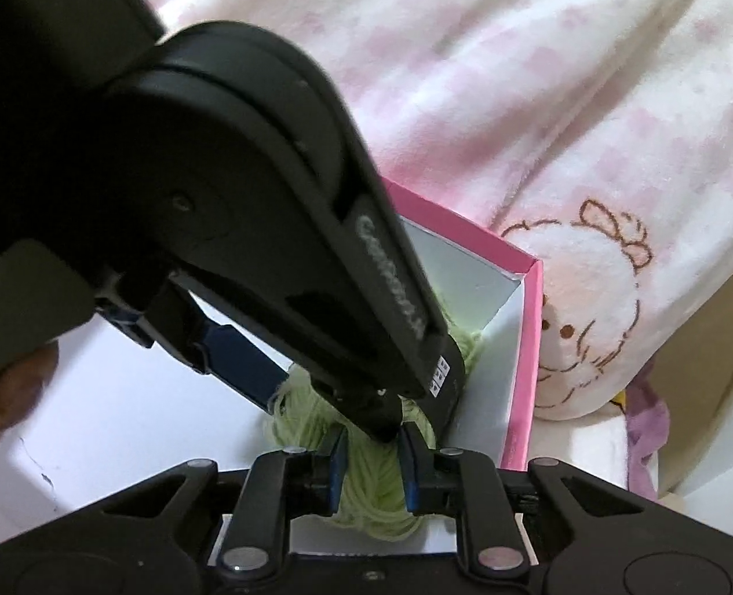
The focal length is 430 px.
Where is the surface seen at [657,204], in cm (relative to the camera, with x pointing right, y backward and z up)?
(18.0, -22.0, 6.3)

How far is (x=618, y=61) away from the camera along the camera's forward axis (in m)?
0.20

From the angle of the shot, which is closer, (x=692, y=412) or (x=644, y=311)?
(x=644, y=311)

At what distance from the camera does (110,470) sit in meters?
0.17

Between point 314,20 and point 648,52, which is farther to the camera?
point 314,20

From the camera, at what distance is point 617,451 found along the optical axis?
25.4 centimetres

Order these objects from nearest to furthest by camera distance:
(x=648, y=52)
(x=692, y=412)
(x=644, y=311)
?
(x=648, y=52)
(x=644, y=311)
(x=692, y=412)

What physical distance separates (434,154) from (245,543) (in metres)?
0.24

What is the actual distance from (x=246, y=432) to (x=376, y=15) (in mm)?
262

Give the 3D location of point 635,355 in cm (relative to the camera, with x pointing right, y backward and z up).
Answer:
(19.3, -26.4, -3.7)

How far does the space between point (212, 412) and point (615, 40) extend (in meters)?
0.31

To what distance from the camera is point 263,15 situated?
9.73 inches

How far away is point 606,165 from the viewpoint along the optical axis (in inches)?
8.93

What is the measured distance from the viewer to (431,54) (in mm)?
238

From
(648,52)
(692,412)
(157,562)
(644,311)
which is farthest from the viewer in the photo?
(692,412)

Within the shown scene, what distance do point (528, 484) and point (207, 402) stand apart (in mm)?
178

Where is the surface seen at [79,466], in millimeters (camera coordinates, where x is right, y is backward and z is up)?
(-144, -167, -80)

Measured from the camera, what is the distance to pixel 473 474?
84 millimetres

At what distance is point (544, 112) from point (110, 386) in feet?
0.95

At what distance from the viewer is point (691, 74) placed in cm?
18.4

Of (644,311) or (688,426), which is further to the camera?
(688,426)

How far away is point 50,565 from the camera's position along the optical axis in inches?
1.66
